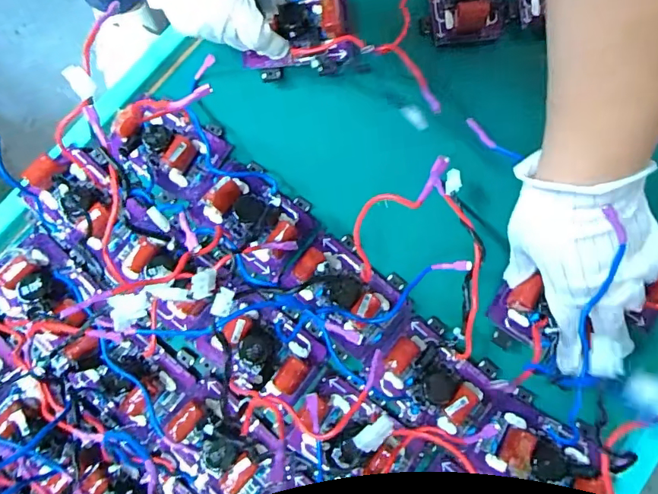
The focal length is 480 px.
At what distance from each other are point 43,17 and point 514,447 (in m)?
0.83

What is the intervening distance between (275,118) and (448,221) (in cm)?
18.3

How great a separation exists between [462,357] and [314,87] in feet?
0.89

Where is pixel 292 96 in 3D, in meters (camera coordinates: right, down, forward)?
(-0.034, -0.138, 0.440)

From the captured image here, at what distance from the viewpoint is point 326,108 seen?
1.459 ft

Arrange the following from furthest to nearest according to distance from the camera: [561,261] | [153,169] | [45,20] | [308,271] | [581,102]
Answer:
1. [45,20]
2. [153,169]
3. [308,271]
4. [561,261]
5. [581,102]

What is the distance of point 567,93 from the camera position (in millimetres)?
248

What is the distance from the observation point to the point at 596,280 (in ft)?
1.01

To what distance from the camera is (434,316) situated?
397mm

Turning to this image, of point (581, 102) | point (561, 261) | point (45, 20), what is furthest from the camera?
point (45, 20)

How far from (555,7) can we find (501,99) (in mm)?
232

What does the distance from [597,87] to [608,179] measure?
0.06 metres

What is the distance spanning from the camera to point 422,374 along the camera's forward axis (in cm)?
37.5

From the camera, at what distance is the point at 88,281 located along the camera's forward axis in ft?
1.32

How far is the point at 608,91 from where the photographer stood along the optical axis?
226 millimetres

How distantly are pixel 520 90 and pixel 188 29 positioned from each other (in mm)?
306

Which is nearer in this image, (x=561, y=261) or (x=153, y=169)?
(x=561, y=261)

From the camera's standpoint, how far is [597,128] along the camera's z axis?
24.2 centimetres

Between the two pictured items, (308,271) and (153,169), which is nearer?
(308,271)

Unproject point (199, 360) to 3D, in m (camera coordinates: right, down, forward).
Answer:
(-0.105, 0.092, 0.388)

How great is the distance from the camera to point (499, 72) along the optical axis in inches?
18.03

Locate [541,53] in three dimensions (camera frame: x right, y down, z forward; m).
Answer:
(0.202, -0.184, 0.454)

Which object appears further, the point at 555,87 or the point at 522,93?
the point at 522,93
